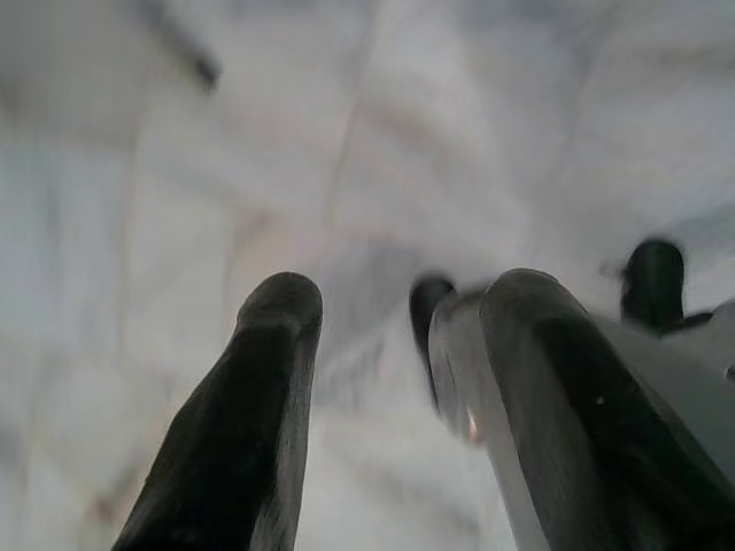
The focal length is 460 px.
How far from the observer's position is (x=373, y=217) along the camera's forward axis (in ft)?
1.958

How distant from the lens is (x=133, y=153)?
2.026ft

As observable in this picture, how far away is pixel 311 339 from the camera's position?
87mm

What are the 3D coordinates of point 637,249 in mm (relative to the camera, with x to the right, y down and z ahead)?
(336, -37, 577)

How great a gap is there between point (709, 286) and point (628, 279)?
4.03 inches

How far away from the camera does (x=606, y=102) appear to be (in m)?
0.566

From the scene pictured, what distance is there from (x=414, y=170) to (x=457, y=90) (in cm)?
11.3

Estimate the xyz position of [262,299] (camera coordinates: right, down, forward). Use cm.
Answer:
(-2.0, 0.4, 8.8)

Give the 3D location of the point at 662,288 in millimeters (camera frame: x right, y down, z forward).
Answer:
(355, 11, 558)

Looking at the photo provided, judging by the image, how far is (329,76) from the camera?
23.01 inches

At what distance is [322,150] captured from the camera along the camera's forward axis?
59.3 centimetres

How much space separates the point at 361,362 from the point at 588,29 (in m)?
0.500

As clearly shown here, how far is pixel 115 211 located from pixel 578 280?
616mm

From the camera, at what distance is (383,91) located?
58.4cm

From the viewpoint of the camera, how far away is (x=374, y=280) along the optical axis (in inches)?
23.69

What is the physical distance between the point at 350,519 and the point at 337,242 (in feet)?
1.232

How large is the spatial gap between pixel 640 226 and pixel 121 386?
2.357 ft

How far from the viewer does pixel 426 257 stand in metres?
0.597
